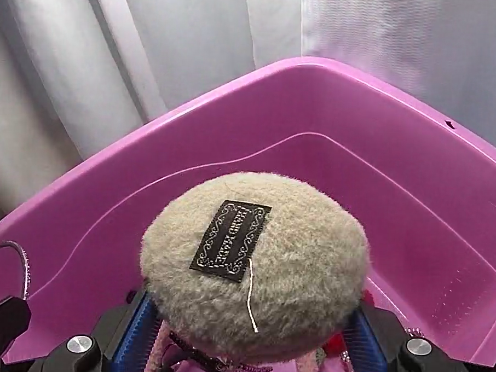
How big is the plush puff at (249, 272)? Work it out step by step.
Real size ≈ 6.2 cm
Opposite edges: (193, 345), (314, 188)
Size in the image = sqrt((314 - 193)^2 + (345 - 188)^2) = 198 px
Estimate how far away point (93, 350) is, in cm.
7.3
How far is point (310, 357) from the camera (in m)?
0.249
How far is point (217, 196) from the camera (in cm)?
10.8
